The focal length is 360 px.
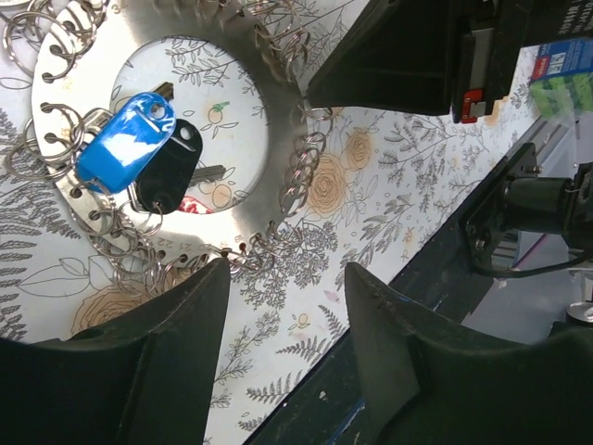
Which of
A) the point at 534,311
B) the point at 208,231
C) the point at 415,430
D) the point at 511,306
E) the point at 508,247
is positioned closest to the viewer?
the point at 415,430

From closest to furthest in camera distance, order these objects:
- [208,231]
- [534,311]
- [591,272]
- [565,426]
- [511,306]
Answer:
[565,426] → [208,231] → [511,306] → [534,311] → [591,272]

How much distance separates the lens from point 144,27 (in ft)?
0.531

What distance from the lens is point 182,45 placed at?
173mm

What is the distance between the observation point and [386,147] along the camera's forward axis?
28.1 centimetres

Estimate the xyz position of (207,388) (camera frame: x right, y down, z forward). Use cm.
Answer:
(-2.5, 5.0, 11.1)

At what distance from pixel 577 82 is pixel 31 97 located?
20.79 inches

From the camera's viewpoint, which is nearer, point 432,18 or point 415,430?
point 415,430

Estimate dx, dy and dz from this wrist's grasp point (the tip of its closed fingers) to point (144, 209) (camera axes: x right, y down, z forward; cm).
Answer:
(-6.7, -2.5, 2.0)

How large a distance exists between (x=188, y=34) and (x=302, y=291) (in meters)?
0.161

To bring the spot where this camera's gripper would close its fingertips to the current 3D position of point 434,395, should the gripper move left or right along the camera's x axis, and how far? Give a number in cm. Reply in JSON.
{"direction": "right", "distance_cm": 2.5}

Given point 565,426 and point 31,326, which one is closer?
point 565,426

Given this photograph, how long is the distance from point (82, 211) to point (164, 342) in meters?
0.106

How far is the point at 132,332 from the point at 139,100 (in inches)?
4.38

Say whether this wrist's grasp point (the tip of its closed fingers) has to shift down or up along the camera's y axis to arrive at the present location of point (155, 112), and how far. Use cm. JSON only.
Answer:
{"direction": "up", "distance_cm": 6.7}

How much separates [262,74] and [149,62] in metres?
0.063

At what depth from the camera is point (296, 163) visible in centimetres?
22.5

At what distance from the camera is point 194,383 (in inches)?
3.78

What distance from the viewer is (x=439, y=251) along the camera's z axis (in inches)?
13.75

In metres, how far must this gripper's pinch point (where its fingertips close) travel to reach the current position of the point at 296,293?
0.091

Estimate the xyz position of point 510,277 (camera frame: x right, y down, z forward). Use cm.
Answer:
(27.2, 6.4, 44.3)

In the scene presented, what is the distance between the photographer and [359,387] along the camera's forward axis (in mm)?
290

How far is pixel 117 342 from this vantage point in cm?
6.5

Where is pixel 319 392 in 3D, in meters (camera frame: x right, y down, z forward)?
(0.022, 0.120, 0.261)

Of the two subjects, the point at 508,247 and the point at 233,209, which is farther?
the point at 508,247

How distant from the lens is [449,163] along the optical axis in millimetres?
344

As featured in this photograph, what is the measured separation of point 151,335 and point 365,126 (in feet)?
0.746
